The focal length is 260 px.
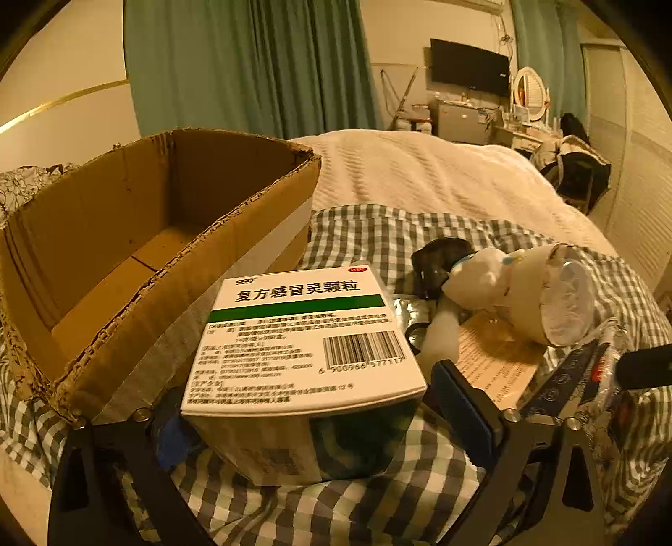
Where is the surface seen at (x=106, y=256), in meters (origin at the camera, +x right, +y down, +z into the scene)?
(-0.268, -0.038, 0.228)

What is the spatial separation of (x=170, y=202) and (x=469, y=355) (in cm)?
38.9

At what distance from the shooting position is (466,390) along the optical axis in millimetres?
79

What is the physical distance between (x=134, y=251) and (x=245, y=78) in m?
2.006

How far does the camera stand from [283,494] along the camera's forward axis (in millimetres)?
100

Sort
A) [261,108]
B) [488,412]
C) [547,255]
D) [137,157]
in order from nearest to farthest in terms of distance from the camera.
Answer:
[488,412] → [547,255] → [137,157] → [261,108]

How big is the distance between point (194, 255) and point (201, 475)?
13.7cm

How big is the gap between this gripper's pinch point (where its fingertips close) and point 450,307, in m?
0.120

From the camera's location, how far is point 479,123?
142.2cm

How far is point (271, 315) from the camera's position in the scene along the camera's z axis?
9.6cm

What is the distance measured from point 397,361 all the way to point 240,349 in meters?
0.052

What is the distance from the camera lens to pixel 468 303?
0.185 m

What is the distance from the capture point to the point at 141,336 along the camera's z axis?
78mm

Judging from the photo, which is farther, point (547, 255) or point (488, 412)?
point (547, 255)

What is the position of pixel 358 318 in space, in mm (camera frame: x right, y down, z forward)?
(11, 11, 93)

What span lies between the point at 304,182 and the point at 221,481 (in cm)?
22.5

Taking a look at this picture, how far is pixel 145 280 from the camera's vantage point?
0.825ft

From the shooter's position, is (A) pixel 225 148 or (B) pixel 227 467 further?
(A) pixel 225 148

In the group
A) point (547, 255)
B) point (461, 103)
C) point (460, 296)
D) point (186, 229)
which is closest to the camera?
point (547, 255)

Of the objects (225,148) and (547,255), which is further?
(225,148)

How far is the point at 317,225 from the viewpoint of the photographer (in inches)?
14.08

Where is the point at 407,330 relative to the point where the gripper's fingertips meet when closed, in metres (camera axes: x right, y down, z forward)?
(0.067, 0.001, 0.077)

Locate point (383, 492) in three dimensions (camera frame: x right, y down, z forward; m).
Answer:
(0.027, 0.097, 0.093)

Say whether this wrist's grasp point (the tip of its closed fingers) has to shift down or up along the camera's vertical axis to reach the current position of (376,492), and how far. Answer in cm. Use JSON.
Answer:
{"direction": "down", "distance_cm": 6.2}

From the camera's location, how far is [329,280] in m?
0.113

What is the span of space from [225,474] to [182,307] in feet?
0.357

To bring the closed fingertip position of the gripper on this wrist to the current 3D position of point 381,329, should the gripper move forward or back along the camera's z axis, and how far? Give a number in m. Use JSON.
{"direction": "back", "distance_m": 0.043}
